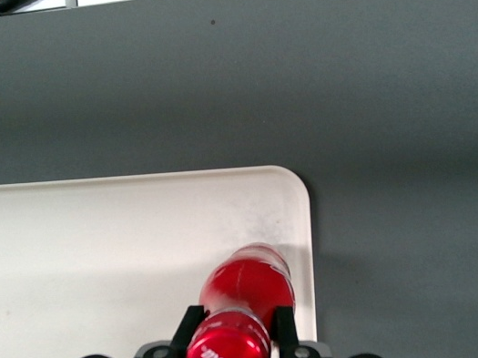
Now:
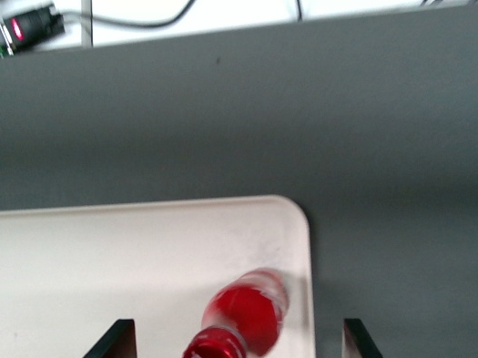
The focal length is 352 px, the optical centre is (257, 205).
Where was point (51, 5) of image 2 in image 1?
out of view
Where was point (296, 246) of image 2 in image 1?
[297, 218]
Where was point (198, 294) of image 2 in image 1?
[195, 269]
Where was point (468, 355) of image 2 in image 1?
[473, 329]
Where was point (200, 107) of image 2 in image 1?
[194, 72]
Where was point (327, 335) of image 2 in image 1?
[329, 310]
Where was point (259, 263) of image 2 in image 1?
[259, 237]
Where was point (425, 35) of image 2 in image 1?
out of view
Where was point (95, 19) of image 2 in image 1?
out of view
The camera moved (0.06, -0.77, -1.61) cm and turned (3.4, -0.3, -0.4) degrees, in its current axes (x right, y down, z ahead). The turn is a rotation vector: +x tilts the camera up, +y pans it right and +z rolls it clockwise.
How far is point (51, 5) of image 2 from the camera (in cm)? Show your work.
In image 1: out of view, so can't triangulate
Depth by eye ≈ 43.9 cm
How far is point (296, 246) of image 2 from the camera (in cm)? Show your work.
In image 1: (297, 218)
Lens distortion: small
Without the rotation = (297, 218) rotated by (-3.4, 0.3, 0.4) degrees = (299, 239)
Shift in y = 239 − 246 = -7 px, too small to triangulate
Depth by eye ≈ 34.0 cm
